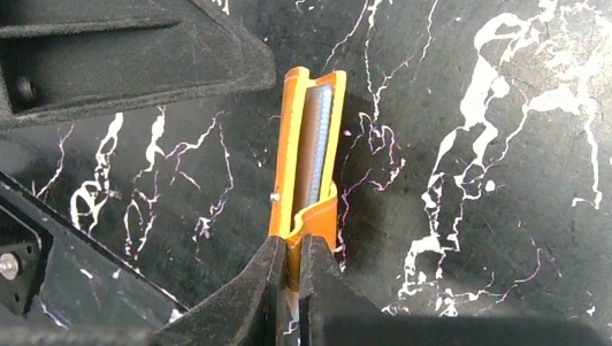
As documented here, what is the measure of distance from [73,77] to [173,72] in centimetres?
2.8

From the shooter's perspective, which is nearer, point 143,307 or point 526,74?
point 526,74

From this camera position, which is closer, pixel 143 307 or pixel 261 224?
pixel 261 224

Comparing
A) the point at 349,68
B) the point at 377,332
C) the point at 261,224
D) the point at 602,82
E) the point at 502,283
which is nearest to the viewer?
the point at 377,332

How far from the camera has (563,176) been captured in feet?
0.678

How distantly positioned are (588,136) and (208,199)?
0.194 metres

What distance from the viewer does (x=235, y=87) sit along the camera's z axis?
6.41 inches

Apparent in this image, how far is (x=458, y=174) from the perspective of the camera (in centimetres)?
22.6

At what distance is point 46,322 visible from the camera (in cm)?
35.8

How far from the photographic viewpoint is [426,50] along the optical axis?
0.229m

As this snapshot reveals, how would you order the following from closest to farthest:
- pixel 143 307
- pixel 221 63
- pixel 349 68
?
pixel 221 63, pixel 349 68, pixel 143 307

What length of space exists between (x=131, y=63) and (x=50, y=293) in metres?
0.273

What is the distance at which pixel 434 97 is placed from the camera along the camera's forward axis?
0.749ft

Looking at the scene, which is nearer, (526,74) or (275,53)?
(526,74)

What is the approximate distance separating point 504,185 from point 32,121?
181mm

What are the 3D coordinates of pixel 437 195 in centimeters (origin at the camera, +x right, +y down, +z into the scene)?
(6.1, 1.1, 23.0)

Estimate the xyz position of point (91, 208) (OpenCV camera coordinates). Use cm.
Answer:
(-14.0, 2.4, 32.9)

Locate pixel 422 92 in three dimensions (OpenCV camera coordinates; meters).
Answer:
(0.054, -0.037, 0.231)

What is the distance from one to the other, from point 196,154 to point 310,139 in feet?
0.411

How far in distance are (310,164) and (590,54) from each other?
0.406 ft

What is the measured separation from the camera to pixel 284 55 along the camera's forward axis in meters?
0.261

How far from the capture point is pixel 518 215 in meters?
0.215

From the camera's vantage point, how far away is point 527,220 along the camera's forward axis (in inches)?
8.40
